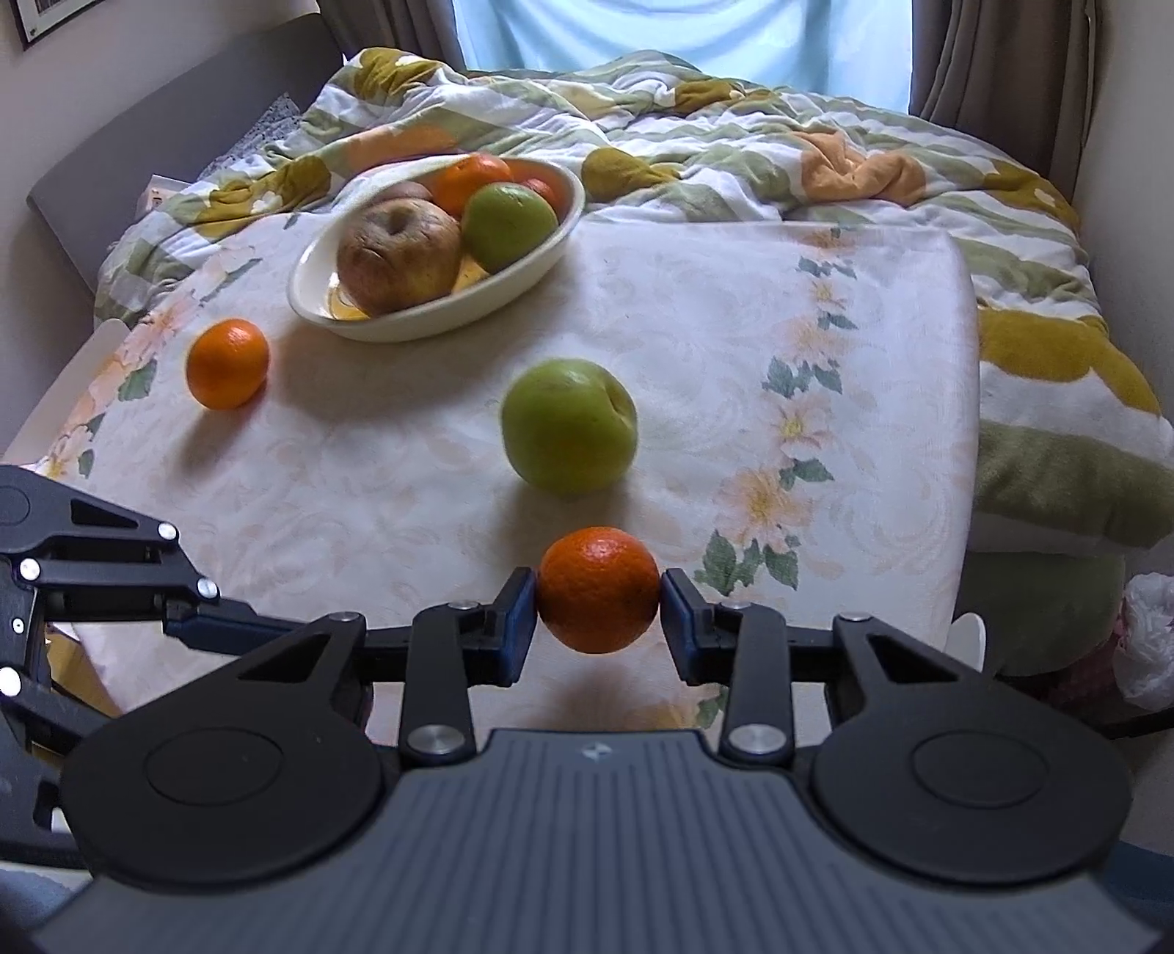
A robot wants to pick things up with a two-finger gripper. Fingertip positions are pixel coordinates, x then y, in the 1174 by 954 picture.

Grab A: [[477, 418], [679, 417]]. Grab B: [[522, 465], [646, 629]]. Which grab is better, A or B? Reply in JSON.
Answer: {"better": "A", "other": "finger_hits_object"}

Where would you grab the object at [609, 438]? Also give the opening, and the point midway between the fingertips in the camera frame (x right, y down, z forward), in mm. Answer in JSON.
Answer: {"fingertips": [[488, 432], [666, 426]], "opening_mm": 72, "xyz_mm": [-8, -9, 217]}

